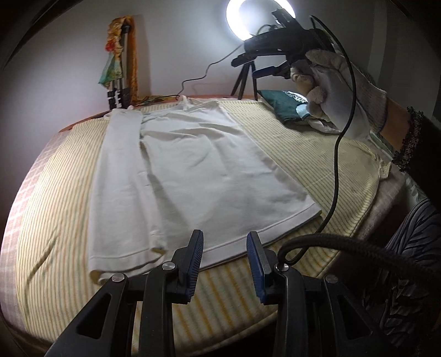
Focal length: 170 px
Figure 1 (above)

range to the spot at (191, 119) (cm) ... 36.0
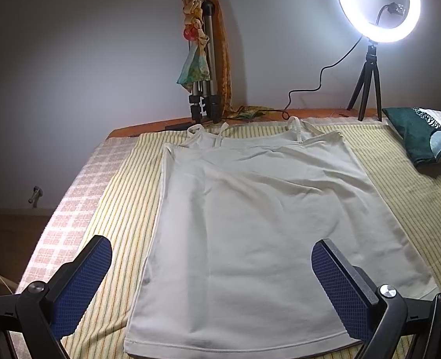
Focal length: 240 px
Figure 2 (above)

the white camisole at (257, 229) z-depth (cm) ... 31.5
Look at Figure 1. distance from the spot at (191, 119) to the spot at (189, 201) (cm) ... 24.2
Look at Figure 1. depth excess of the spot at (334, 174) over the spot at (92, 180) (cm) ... 5.9
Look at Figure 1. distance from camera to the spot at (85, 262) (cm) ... 12.5
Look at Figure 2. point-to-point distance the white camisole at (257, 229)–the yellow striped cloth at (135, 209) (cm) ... 19.4
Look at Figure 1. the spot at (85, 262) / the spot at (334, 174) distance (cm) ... 40.0
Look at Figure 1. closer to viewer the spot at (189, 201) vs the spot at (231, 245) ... spot at (231, 245)
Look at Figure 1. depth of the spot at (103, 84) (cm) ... 34.8
